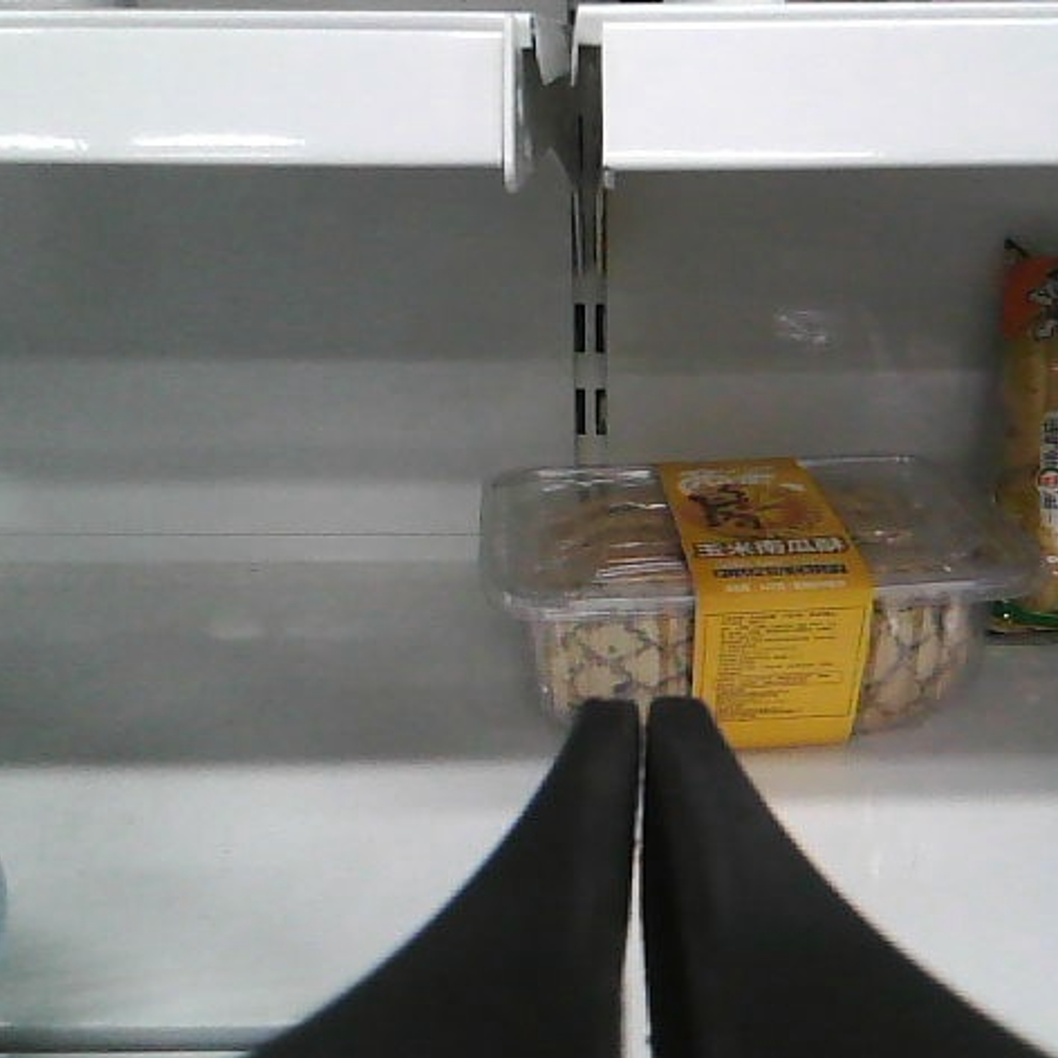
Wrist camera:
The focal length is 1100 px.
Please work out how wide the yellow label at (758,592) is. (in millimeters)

72 mm.

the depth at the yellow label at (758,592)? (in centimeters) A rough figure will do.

44 cm.

